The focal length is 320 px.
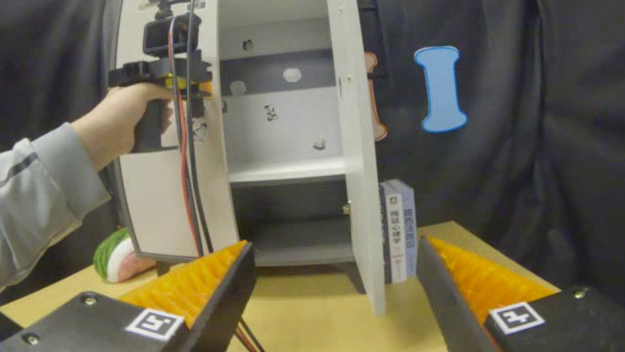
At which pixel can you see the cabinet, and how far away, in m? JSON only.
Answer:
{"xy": [254, 81], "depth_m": 0.835}

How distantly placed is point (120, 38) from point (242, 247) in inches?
25.23

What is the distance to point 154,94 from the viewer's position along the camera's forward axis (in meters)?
0.315

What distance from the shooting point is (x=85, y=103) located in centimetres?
91.7

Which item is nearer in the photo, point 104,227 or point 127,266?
point 127,266

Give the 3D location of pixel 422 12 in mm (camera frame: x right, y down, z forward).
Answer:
(354, -580, 806)

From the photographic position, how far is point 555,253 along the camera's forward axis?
89.8 centimetres

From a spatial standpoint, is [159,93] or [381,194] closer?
[159,93]

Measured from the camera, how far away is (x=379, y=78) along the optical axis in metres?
0.885

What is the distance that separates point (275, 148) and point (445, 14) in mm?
727

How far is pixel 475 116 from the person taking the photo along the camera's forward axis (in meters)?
0.887

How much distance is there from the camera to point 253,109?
855 millimetres

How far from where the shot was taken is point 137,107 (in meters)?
0.291

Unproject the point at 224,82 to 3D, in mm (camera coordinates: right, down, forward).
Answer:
(-262, -298, 834)

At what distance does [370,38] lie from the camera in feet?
2.800

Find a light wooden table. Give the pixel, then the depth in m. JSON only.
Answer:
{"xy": [331, 350], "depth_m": 0.470}

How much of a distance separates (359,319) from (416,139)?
0.638m

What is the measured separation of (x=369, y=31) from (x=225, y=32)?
451 millimetres

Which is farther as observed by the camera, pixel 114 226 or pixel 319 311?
pixel 114 226
